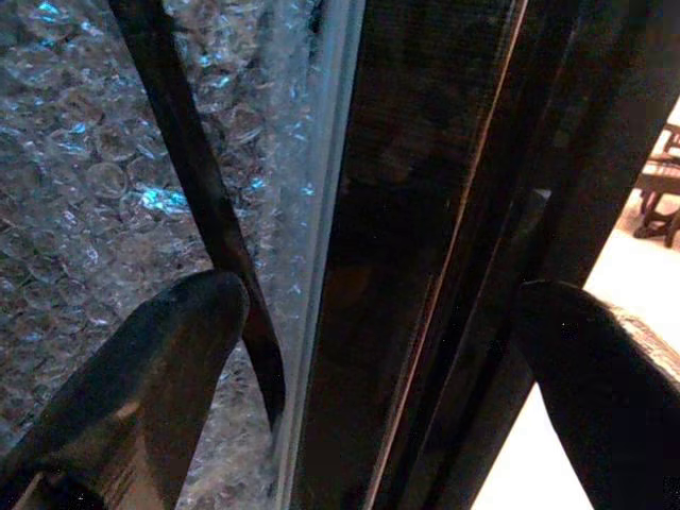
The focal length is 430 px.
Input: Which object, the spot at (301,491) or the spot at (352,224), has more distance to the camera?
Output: the spot at (301,491)
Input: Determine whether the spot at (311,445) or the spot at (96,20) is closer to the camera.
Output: the spot at (96,20)
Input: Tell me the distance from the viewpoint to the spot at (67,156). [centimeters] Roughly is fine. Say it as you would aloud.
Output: nine centimetres
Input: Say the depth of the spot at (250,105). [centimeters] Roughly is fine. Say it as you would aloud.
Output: ten centimetres
